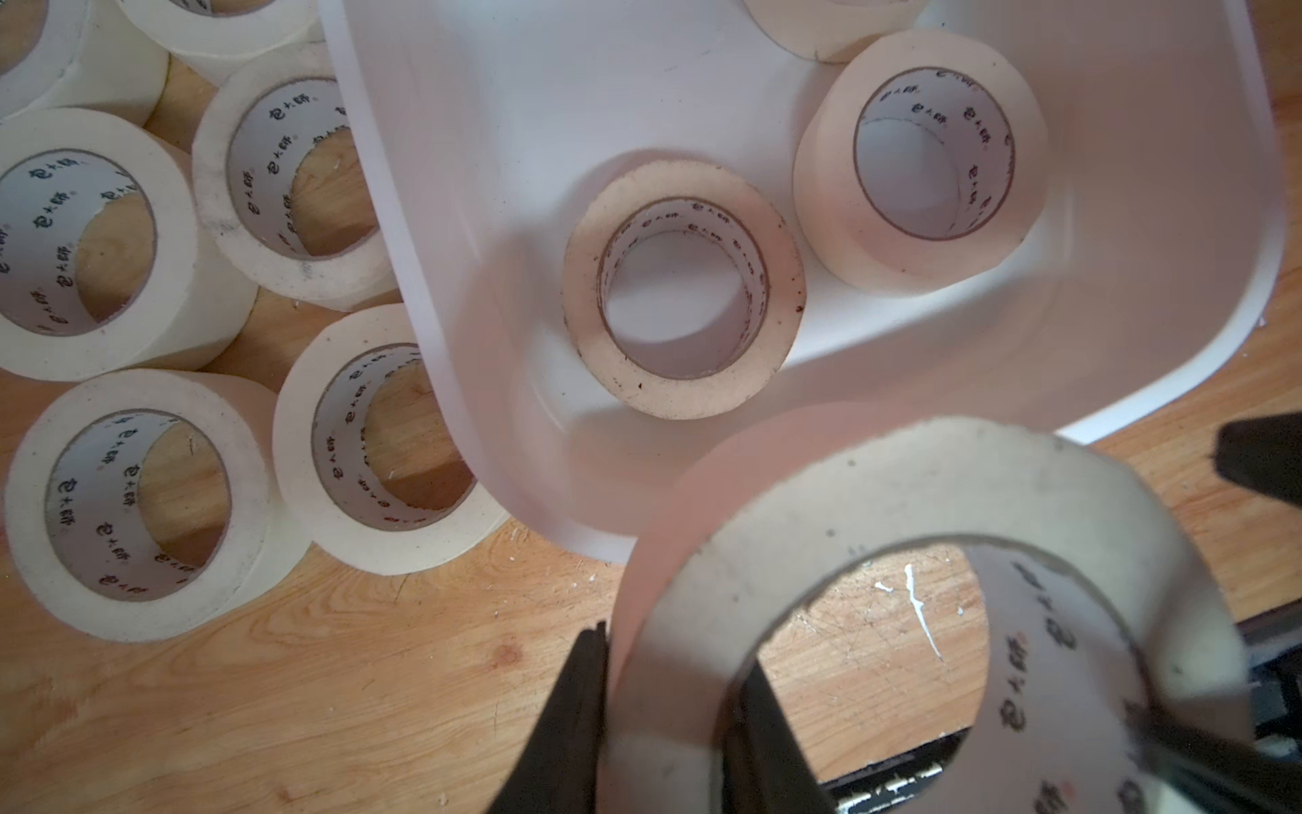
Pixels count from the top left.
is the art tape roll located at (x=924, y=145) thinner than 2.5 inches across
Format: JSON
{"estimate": false}

